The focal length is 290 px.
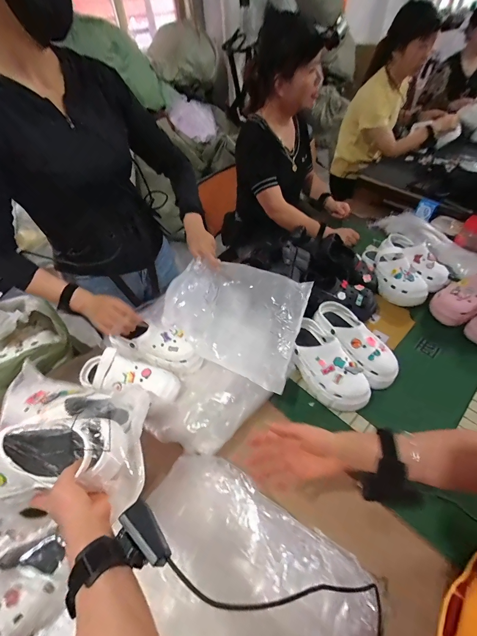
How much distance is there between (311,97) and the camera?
108.2 cm

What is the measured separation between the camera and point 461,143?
167.8cm

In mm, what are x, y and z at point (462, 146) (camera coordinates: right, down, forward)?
(1274, -976, 1632)

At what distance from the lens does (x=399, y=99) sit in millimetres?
1557

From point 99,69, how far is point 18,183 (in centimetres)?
29.9

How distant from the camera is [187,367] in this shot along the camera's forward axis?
71.6 centimetres

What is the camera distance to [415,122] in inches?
75.55

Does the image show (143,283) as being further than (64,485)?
Yes

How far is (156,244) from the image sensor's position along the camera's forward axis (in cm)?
89.8

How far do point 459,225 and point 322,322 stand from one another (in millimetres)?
936

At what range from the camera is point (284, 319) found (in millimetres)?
709

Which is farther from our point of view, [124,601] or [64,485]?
[64,485]

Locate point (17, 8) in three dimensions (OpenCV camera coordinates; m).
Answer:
(-0.346, -0.485, 0.449)

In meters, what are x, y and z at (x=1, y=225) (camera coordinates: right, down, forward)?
(-0.520, -0.202, 0.627)

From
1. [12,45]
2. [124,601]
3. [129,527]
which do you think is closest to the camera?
[124,601]

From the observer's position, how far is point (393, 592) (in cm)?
49.6

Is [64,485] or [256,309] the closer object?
[64,485]

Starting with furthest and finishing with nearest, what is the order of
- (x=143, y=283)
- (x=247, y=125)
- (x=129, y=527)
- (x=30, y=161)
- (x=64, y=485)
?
(x=247, y=125), (x=143, y=283), (x=30, y=161), (x=64, y=485), (x=129, y=527)

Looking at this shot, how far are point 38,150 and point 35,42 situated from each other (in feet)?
0.58

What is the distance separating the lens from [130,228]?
78.6cm

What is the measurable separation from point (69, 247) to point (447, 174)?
1717 mm

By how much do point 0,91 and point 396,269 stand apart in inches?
42.26

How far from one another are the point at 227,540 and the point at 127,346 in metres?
0.48
